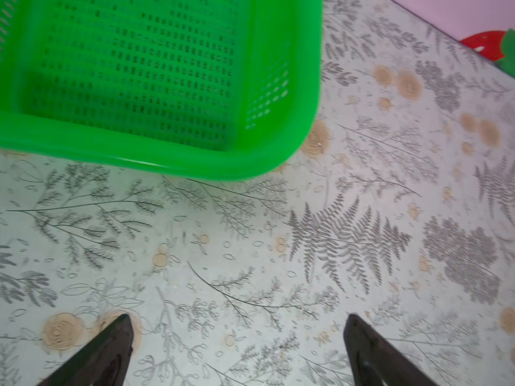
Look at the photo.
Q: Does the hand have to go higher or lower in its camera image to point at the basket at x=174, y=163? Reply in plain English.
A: In the camera picture, the jaws need to travel toward the basket at x=174, y=163 by going up.
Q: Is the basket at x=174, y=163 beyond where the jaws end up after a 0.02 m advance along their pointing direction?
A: Yes
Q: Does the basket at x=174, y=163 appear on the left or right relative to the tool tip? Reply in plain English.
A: Relative to my fingers, the basket at x=174, y=163 is on my left.
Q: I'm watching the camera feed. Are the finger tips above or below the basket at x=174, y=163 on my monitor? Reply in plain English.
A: The finger tips appear below the basket at x=174, y=163 in the image.
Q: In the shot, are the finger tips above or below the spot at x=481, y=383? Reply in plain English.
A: In the shot, the finger tips are above the spot at x=481, y=383.
